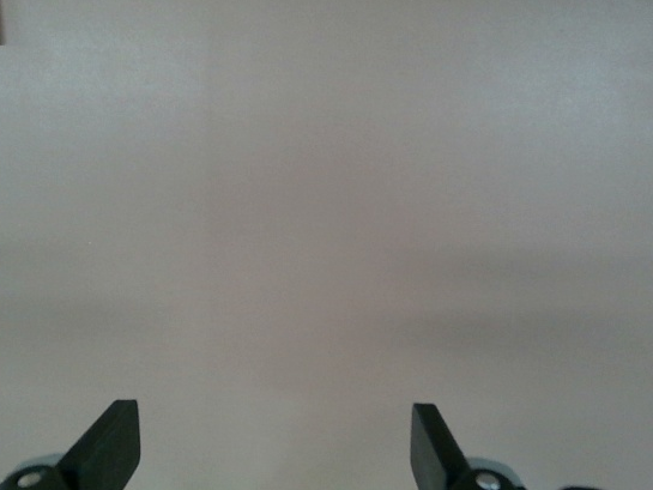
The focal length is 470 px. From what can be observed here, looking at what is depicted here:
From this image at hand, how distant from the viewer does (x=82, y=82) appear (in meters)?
0.503

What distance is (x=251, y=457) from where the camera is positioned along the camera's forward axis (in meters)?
0.608

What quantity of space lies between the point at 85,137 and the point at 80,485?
493mm

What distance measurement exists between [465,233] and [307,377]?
0.264m

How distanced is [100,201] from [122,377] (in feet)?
0.740

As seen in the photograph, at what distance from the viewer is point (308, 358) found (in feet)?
1.905

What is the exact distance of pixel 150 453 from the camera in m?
0.604

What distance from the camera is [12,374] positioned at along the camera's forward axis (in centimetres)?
57.5

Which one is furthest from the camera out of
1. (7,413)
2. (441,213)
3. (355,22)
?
(7,413)

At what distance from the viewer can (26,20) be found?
48.8cm

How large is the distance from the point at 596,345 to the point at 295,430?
1.295ft

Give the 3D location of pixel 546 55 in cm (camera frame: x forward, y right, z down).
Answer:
(51.1, 24.1, -20.7)

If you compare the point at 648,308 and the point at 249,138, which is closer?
the point at 249,138

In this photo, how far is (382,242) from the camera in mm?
552

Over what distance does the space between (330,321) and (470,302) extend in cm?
17.2

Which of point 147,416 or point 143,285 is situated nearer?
point 143,285

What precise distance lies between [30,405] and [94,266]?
21.4 centimetres

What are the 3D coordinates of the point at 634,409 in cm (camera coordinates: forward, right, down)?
(60.6, 39.6, 21.2)

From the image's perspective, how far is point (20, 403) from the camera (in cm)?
58.4

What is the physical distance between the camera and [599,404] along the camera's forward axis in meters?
0.603

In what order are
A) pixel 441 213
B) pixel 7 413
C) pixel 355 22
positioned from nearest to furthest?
pixel 355 22 < pixel 441 213 < pixel 7 413

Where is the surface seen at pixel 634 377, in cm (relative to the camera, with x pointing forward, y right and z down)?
(59.7, 39.0, 16.9)

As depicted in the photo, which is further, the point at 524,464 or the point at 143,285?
the point at 524,464
